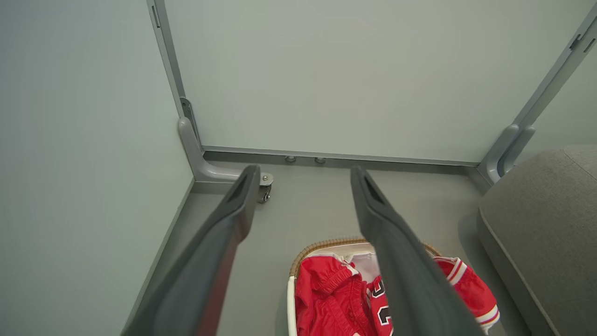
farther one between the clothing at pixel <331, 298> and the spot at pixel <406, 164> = The spot at pixel <406, 164>
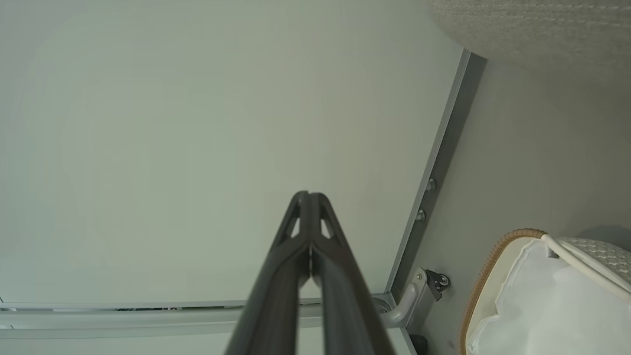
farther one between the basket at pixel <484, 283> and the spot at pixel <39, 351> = The spot at pixel <39, 351>
